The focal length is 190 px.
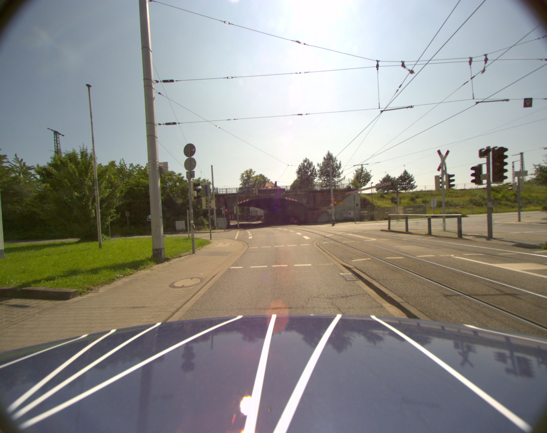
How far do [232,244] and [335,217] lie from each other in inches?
1025

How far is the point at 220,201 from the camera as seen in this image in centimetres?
3306

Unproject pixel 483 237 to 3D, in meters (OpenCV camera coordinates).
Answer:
(9.98, 0.89, 9.18)

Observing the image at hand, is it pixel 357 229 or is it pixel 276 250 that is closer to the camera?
pixel 276 250

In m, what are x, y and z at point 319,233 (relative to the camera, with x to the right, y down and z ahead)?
(3.69, 1.21, 15.84)

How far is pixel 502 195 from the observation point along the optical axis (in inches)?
1625

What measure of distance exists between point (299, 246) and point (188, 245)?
5.87 metres

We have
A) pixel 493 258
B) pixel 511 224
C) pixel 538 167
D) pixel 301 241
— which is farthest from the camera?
pixel 538 167

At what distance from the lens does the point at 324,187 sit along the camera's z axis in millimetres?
34901

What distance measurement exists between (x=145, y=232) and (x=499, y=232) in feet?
102

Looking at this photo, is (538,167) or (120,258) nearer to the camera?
(120,258)

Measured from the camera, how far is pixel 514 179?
1371 cm

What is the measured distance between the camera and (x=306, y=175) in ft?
135

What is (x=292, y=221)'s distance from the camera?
31882 millimetres

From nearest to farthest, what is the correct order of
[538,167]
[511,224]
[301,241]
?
[301,241], [511,224], [538,167]

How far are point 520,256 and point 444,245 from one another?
2.29m

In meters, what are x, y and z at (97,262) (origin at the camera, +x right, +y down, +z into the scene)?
(-5.89, 1.45, 6.40)

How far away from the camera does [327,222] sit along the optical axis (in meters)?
33.7

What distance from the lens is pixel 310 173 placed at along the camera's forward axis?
4191 cm

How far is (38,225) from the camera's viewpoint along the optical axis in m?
23.9

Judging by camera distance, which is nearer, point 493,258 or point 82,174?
point 493,258

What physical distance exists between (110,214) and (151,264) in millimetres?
9593

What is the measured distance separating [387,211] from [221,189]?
90.5 feet
